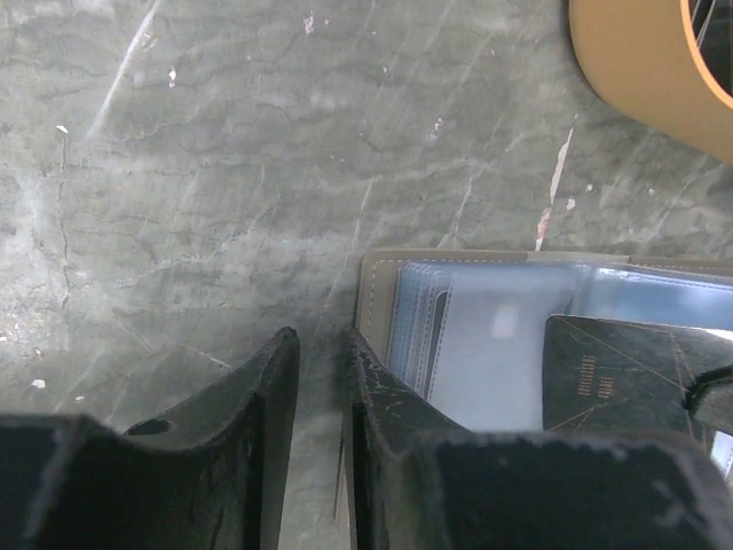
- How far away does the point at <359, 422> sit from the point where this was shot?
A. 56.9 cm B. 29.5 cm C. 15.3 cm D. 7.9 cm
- D.
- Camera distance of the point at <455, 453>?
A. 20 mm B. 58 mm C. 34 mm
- C.
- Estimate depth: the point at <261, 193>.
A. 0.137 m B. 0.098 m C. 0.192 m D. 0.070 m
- A.
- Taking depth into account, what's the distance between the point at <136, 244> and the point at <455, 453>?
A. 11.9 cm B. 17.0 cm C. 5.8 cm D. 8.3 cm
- A.
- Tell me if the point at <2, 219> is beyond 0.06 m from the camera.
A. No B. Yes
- B.
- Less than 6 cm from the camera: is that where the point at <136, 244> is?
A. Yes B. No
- B.
